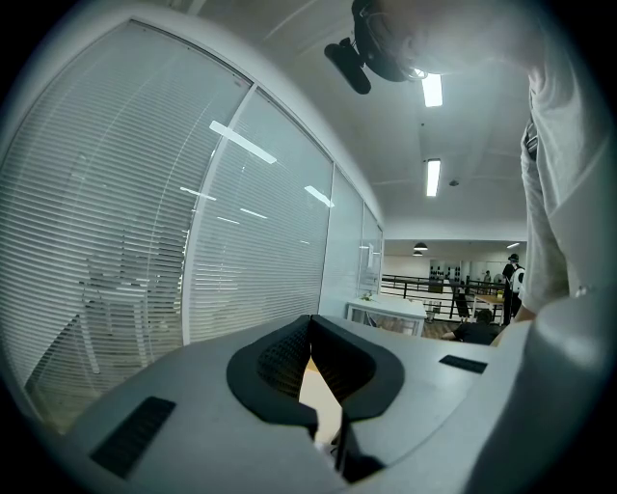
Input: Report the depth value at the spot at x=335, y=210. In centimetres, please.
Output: 161
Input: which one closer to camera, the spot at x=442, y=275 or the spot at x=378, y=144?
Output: spot at x=378, y=144
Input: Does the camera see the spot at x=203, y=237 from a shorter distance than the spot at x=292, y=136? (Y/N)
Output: Y
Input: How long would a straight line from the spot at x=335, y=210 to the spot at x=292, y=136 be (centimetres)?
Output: 88
